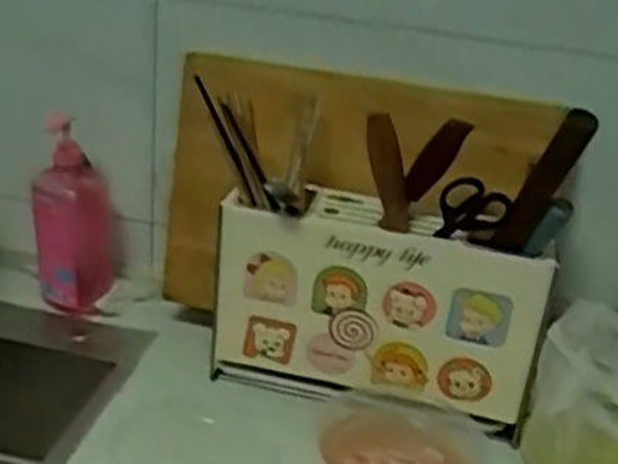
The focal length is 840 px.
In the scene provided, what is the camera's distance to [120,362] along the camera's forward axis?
3.366 ft

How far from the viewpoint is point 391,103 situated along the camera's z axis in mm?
984

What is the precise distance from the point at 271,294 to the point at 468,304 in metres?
0.21

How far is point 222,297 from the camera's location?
3.165 ft

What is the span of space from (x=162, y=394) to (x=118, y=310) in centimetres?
17.8

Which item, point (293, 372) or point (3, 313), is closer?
point (293, 372)

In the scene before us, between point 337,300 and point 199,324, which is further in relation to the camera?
point 199,324

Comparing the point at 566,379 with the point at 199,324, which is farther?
the point at 199,324

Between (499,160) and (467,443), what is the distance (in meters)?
0.31

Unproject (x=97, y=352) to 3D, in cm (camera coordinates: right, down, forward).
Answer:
(-26.1, 14.8, 103.1)

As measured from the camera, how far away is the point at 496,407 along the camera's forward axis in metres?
0.93

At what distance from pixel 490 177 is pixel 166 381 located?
17.32 inches

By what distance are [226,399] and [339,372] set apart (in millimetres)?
137

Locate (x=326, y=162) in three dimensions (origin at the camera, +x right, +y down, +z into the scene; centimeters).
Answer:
(2.0, -8.1, 97.8)

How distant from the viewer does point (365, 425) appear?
2.822ft

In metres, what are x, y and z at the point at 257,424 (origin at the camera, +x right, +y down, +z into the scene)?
(-0.058, 0.214, 0.936)

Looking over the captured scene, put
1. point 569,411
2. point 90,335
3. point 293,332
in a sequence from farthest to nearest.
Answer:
point 90,335 → point 293,332 → point 569,411

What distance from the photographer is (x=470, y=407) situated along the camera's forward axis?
0.93 metres

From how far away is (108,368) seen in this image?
102.7cm

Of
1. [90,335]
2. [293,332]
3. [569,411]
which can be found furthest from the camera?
[90,335]

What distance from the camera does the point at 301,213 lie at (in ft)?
2.98

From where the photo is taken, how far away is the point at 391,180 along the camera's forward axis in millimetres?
871

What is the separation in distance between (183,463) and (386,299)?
0.911 feet
